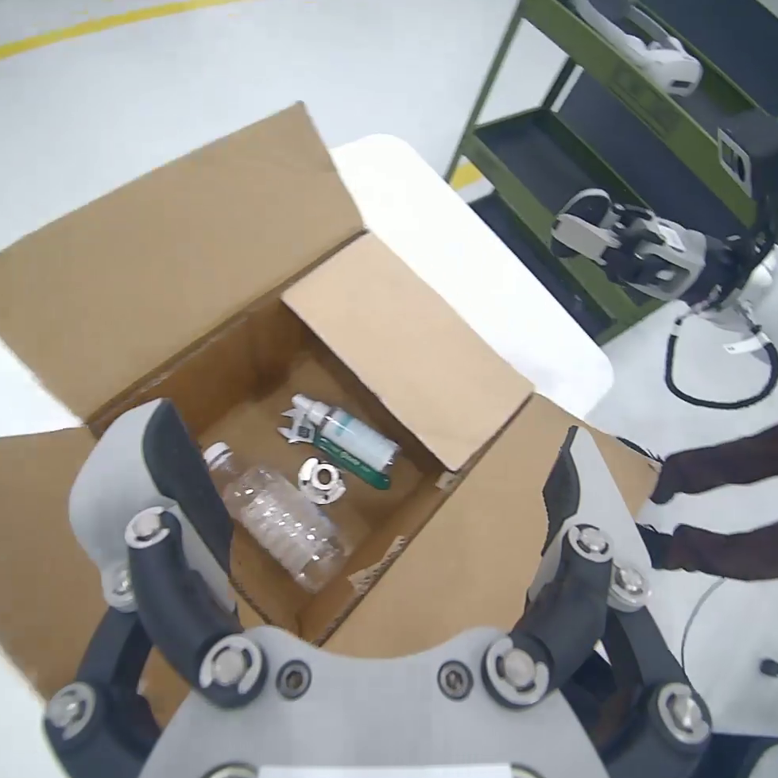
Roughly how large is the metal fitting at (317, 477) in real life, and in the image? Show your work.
True size ≈ 5.8 cm
Edge pixels: (303, 463), (338, 498)
Size in pixels = √((338 − 303)² + (498 − 463)²) = 49 px
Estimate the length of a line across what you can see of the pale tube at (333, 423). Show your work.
True size ≈ 13.9 cm
Edge pixels: (293, 398), (392, 461)
Size in pixels = √((392 − 293)² + (461 − 398)²) = 117 px
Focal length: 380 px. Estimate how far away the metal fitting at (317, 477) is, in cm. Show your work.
Depth = focal length × true size ÷ size in pixels = 380 × 5.8 ÷ 49 = 45.0 cm
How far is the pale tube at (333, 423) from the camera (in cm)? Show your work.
Depth = focal length × true size ÷ size in pixels = 380 × 13.9 ÷ 117 = 45.1 cm
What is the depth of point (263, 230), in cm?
32.0
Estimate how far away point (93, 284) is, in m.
0.262
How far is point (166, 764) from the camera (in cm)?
4.9
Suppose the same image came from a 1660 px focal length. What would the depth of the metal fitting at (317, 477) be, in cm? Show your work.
Depth = focal length × true size ÷ size in pixels = 1660 × 5.8 ÷ 49 = 196.5 cm
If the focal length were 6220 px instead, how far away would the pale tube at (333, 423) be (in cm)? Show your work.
Depth = focal length × true size ÷ size in pixels = 6220 × 13.9 ÷ 117 = 739.0 cm
